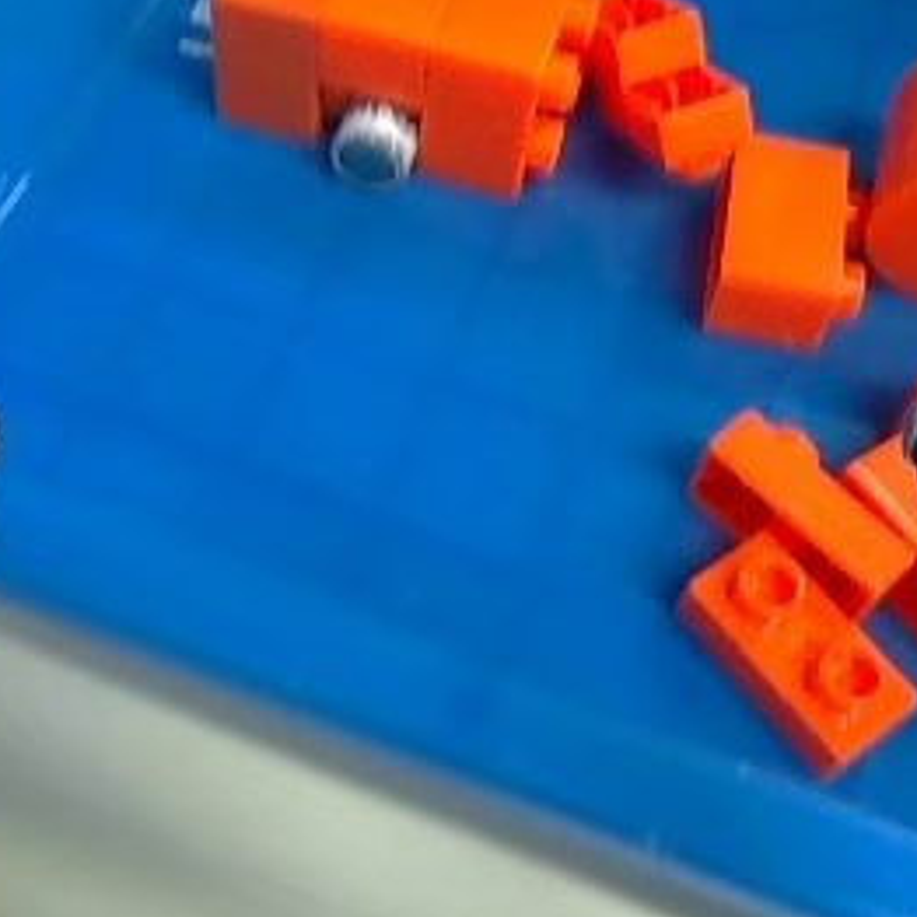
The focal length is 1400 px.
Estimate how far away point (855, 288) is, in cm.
20.6
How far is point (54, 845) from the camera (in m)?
0.176
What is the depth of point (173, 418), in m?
0.206
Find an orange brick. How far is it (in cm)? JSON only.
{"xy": [827, 691], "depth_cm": 17.1}
